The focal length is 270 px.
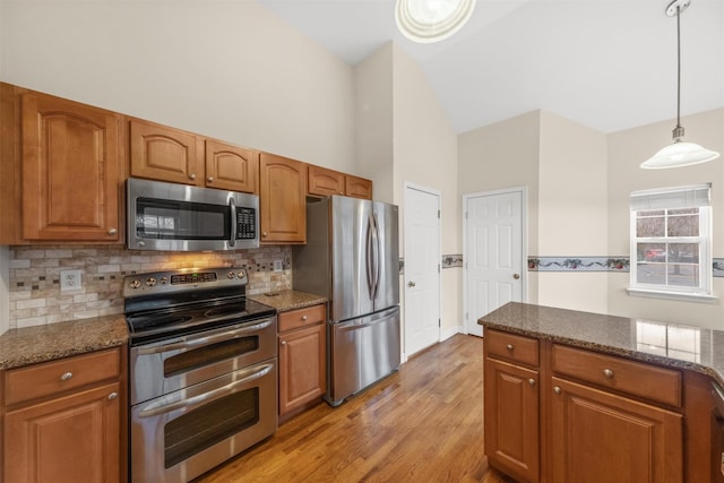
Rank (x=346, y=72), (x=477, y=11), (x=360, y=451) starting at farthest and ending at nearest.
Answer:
(x=346, y=72)
(x=477, y=11)
(x=360, y=451)

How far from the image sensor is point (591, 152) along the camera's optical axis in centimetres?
364

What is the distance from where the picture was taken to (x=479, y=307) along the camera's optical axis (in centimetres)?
389

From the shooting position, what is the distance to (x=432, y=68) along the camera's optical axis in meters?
3.40

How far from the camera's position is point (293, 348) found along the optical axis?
6.70 ft

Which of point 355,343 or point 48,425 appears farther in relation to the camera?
point 355,343

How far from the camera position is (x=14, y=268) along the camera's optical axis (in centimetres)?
149

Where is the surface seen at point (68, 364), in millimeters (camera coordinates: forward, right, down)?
(1209, -1317, 553)

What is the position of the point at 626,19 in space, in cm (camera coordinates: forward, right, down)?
(252, 247, -208)

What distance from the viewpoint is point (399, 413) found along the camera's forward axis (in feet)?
7.17

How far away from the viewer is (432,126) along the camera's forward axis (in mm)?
3631

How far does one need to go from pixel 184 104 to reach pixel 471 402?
3.41 metres

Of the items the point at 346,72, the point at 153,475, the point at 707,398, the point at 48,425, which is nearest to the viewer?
the point at 707,398

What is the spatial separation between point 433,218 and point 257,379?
2766 millimetres

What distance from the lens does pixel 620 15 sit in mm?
2506

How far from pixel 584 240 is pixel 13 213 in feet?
16.9

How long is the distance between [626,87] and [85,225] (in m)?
5.08

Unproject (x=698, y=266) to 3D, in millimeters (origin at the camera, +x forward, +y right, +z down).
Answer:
(3156, 3940, 291)

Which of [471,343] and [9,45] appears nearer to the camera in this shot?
[9,45]

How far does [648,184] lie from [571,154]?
946 millimetres

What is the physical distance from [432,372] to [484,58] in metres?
3.61

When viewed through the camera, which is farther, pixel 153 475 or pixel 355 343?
pixel 355 343

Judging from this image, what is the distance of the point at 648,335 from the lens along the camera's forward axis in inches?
50.0
